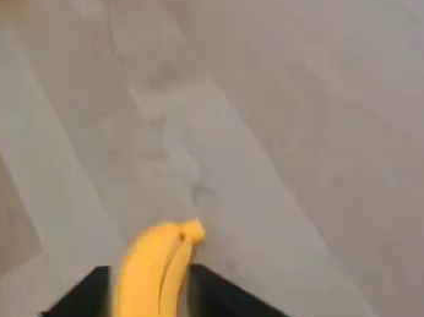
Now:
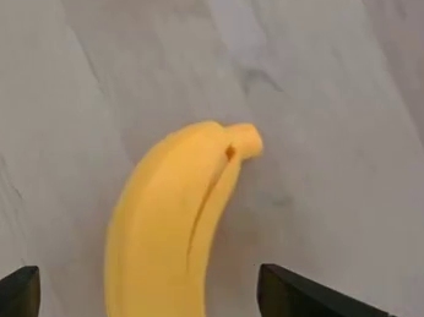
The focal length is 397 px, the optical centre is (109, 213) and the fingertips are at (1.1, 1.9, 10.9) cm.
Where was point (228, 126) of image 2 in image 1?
[181, 221]
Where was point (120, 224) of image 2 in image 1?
[118, 287]
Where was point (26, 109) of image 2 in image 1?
[61, 224]
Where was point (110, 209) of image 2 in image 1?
[116, 281]
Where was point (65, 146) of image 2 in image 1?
[86, 244]
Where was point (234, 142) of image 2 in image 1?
[184, 231]
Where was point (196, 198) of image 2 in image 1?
[162, 264]
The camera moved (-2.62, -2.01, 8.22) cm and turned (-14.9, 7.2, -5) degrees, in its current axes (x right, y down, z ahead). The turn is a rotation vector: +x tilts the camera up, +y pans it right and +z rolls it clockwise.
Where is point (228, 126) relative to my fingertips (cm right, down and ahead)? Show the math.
Same point in image 1: (181, 221)
Lens distortion: small
Corrected for the turn = (181, 221) rotated by (14.9, -7.2, 5) degrees = (135, 121)
Shift in x = 135 − 228 = -93 px
Pixels from centre = 135 − 109 = 26 px
Depth = (focal length × move right − pixels from centre × move ahead) / shift = (397 × (-2.62) − 26 × 8.22) / (-93) = (-1040.14 − 213.72) / (-93) = -1253.86 / (-93) = 13.5 cm
Right of the camera = (x − centre x) × depth / focal length = (228 − 109) × 13.5 / 397 = 4.0 cm
Down from the camera = (y − centre y) × depth / focal length = (126 − 213) × 13.5 / 397 = -3.0 cm
From the fingertips = (right, down, depth) − fingertips = (4.0, -3.0, 13.5) − (1.1, 1.9, 10.9) = (2.9, -4.9, 2.6) cm
Would the fingertips close on that exact spot? no
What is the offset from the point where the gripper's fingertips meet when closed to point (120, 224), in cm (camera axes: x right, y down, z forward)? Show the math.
Same point in image 1: (118, 287)
Lens distortion: small
Corrected for the turn = (118, 287) rotated by (14.9, -7.2, 5) degrees = (66, 181)
Shift in x = 66 − 120 = -54 px
Pixels from centre = 66 − 109 = -43 px
Depth = (focal length × move right − pixels from centre × move ahead) / shift = (397 × (-2.62) − (-43) × 8.22) / (-54) = (-1040.14 − (-353.46)) / (-54) = -686.68 / (-54) = 12.7 cm
Right of the camera = (x − centre x) × depth / focal length = (120 − 109) × 12.7 / 397 = 0.4 cm
Down from the camera = (y − centre y) × depth / focal length = (224 − 213) × 12.7 / 397 = 0.4 cm
From the fingertips = (right, down, depth) − fingertips = (0.4, 0.4, 12.7) − (1.1, 1.9, 10.9) = (-0.7, -1.5, 1.8) cm
Would the fingertips close on that exact spot? no
